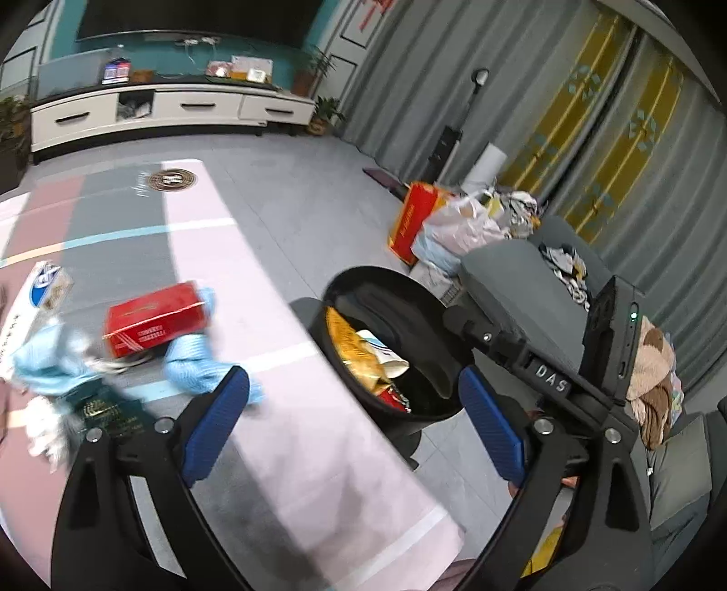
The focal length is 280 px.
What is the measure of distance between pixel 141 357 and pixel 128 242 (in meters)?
0.16

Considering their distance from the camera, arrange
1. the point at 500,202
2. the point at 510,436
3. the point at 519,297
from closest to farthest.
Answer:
the point at 510,436, the point at 519,297, the point at 500,202

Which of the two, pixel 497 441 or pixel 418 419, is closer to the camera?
pixel 497 441

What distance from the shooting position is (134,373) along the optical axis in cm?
17.1

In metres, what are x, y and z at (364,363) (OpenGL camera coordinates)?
(0.013, -0.076, -0.288)

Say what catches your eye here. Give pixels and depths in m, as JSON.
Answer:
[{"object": "red box", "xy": [154, 318], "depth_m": 0.166}, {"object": "bin", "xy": [363, 281], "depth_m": 0.387}]

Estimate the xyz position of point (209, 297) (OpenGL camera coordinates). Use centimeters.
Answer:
(-13.9, -0.5, -24.6)

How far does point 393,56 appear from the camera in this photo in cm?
175.1

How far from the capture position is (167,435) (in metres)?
0.06

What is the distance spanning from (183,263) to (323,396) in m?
0.20

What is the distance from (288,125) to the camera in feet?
6.07

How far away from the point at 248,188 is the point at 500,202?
1172 mm

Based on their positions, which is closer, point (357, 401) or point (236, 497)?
point (236, 497)

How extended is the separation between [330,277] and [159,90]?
58.43 inches

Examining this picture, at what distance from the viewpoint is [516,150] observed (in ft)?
4.62

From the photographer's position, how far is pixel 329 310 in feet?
1.03

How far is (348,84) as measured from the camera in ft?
6.64

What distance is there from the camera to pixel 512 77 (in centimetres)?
121.5
